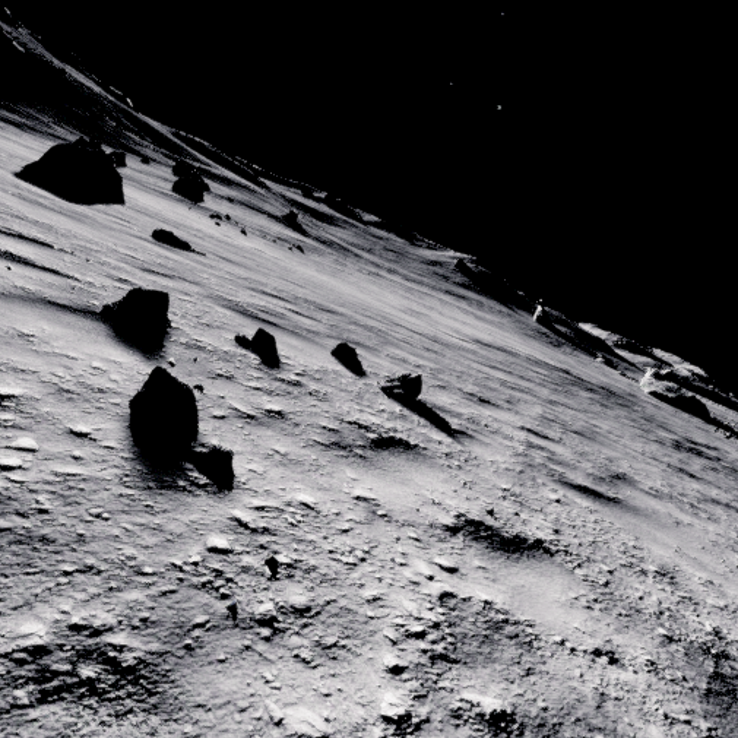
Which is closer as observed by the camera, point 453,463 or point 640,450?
point 453,463

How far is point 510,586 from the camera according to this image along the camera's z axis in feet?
6.56

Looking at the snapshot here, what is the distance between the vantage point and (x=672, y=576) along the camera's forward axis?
2977 millimetres

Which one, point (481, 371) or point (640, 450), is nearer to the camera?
point (640, 450)

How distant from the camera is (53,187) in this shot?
1036cm

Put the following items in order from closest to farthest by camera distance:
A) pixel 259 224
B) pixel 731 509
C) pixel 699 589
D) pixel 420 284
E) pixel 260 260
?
pixel 699 589, pixel 731 509, pixel 260 260, pixel 259 224, pixel 420 284

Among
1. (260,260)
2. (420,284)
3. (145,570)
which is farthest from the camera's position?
(420,284)

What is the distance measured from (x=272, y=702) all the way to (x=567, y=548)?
2.18m

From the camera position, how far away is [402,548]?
6.43ft

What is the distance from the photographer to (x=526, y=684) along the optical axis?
56.5 inches

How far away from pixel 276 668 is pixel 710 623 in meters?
2.61

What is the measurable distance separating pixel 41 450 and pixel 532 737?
69.4 inches

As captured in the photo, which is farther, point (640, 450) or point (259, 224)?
point (259, 224)

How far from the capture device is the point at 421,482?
280 centimetres

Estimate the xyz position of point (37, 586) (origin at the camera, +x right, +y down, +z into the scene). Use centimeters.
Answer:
(-77, 51, 115)

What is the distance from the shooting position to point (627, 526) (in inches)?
146

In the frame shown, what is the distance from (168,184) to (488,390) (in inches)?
1305

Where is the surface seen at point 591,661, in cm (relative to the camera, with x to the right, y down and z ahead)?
(84, 110, 169)

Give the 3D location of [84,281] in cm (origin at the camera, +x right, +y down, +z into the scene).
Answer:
(-234, -73, 411)

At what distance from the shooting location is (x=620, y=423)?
45.1 feet

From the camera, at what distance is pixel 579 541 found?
115 inches

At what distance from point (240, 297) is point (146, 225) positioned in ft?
18.3

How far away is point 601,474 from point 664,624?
11.3 ft
